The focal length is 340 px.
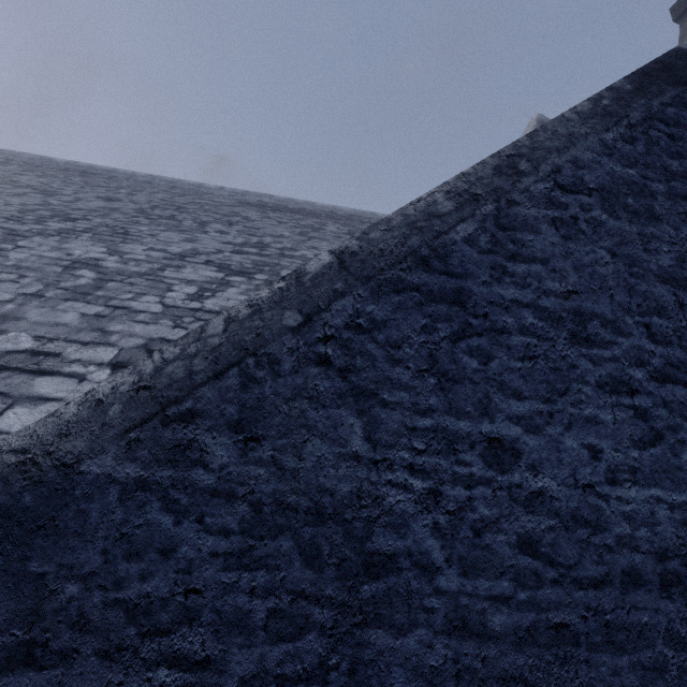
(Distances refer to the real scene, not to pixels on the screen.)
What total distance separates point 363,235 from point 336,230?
5.61 metres

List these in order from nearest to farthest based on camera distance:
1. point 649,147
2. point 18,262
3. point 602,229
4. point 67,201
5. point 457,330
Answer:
point 457,330
point 602,229
point 649,147
point 18,262
point 67,201

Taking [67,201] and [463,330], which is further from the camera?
[67,201]

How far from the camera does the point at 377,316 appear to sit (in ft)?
6.40

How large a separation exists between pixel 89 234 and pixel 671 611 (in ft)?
23.5

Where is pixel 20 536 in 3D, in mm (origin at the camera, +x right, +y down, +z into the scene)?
(-1449, 866, 1543)

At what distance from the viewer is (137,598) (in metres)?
1.57

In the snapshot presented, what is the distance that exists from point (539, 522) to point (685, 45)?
3901mm

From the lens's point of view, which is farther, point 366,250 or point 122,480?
point 366,250

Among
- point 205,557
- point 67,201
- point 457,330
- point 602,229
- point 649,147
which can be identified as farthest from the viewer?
point 67,201

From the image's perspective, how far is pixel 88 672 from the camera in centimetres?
150

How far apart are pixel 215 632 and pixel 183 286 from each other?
3632 millimetres

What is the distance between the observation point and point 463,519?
1.84 meters

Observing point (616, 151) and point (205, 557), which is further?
point (616, 151)

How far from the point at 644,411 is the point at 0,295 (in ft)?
18.3

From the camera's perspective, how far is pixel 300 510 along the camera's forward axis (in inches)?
68.1

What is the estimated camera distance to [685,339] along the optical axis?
7.30ft

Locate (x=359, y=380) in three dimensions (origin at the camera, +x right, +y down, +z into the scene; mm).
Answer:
(85, 202, 1876)

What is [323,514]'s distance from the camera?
1.74m

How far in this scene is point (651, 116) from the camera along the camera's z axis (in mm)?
2504

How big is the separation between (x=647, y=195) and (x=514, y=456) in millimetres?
2063

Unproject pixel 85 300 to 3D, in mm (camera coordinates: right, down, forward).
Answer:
(-2752, -463, 3662)

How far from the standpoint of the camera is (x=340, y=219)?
8.48m
